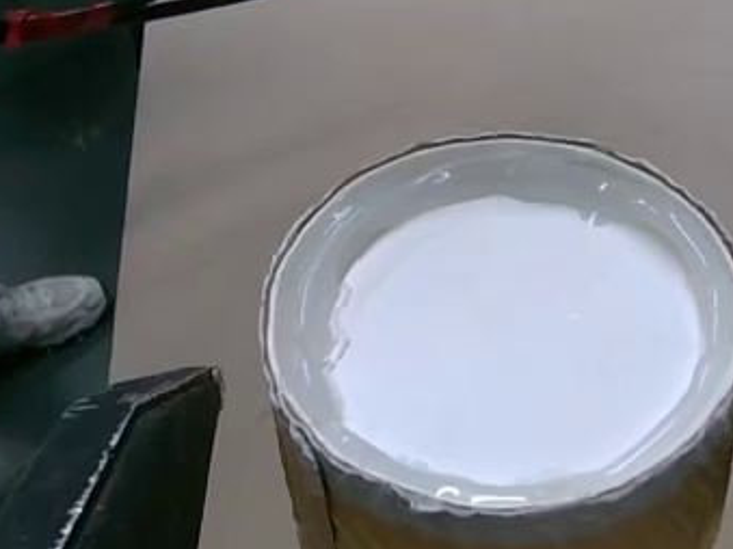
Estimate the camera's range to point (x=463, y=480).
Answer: It's roughly 8.0 centimeters from the lens.
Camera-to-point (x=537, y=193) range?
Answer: That's 10.3 centimeters.
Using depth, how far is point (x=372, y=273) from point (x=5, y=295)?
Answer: It comes to 135.8 centimeters.
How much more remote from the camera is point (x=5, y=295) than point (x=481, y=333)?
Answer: 124.8 centimeters behind.
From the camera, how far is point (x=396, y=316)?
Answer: It's 9.7 centimeters away.
